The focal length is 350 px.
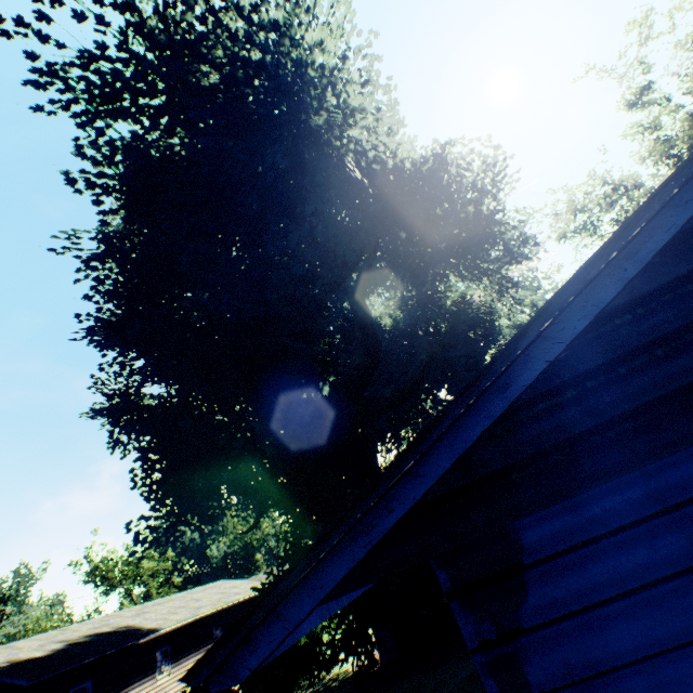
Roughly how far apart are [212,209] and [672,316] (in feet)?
42.0

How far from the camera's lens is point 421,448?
1.79 m

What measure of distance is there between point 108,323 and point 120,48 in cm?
1084

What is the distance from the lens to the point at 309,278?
14719 mm

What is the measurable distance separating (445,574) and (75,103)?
12.7m

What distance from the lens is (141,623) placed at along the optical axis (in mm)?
21797

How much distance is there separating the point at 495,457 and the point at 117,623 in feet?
99.5

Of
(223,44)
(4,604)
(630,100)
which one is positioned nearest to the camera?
(223,44)

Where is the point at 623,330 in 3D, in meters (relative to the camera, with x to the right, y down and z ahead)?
(1.77, -0.10, 2.22)

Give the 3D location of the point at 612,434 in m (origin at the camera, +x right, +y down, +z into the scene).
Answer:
(1.56, 0.52, 2.03)

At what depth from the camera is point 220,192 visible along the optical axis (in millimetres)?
11656

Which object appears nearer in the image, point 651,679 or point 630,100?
point 651,679

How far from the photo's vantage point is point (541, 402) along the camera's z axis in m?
2.22

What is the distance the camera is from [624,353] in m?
2.17

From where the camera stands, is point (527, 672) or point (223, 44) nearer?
point (527, 672)

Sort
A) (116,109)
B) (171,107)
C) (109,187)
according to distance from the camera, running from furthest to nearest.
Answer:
(109,187) → (171,107) → (116,109)

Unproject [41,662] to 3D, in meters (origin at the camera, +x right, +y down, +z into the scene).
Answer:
(-14.49, 15.00, 16.47)

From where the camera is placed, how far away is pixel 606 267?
1.90 meters

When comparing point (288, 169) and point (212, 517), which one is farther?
point (212, 517)

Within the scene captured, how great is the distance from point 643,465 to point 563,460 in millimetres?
387

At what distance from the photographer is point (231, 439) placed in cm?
1842

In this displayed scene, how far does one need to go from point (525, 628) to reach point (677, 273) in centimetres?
234

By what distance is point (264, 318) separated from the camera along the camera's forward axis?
14906 millimetres
